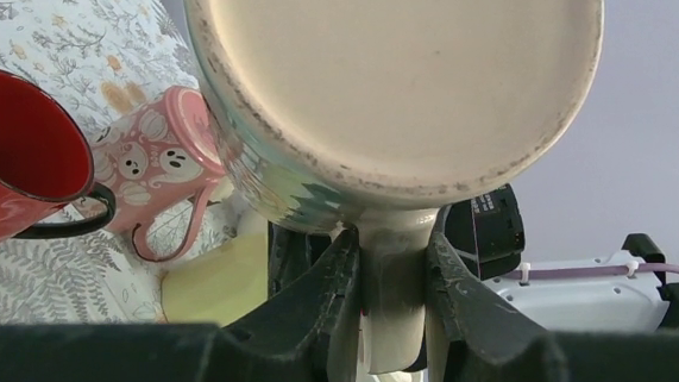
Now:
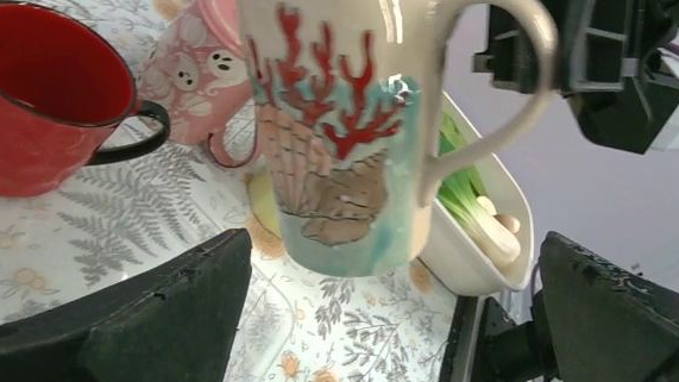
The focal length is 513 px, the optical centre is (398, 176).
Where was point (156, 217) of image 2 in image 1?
[65, 302]
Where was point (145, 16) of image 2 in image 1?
[92, 98]
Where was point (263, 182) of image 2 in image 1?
[182, 281]
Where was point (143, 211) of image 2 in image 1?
[53, 294]
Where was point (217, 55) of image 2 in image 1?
[171, 152]
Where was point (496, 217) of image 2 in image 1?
hidden
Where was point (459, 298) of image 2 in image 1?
out of view
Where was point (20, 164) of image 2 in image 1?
out of view
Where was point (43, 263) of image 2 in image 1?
out of view
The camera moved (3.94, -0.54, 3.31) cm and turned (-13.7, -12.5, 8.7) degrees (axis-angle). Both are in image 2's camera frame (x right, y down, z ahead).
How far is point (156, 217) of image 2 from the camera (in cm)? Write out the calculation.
Match in image 1: (65, 302)
Lens distortion: small
Without the rotation = (65, 302) rotated by (13.7, 12.5, -8.7) degrees = (225, 205)
Shift in x = 225 − 156 = 69 px
Pixels from centre = 225 − 398 = -173 px
Depth = (focal length × move right − pixels from centre × move ahead) ÷ shift = (513 × 3.94 − (-173) × 3.31) ÷ 69 = (2021.22 − (-572.63)) ÷ 69 = 2593.85 ÷ 69 = 37.6 cm
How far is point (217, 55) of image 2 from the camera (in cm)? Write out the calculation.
Match in image 1: (171, 152)
Lens distortion: small
Without the rotation = (171, 152) rotated by (13.7, 12.5, -8.7) degrees = (280, 57)
Shift in x = 280 − 217 = 63 px
Pixels from centre = 280 − 398 = -118 px
Depth = (focal length × move right − pixels from centre × move ahead) ÷ shift = (513 × 3.94 − (-118) × 3.31) ÷ 63 = (2021.22 − (-390.58)) ÷ 63 = 2411.8 ÷ 63 = 38.3 cm
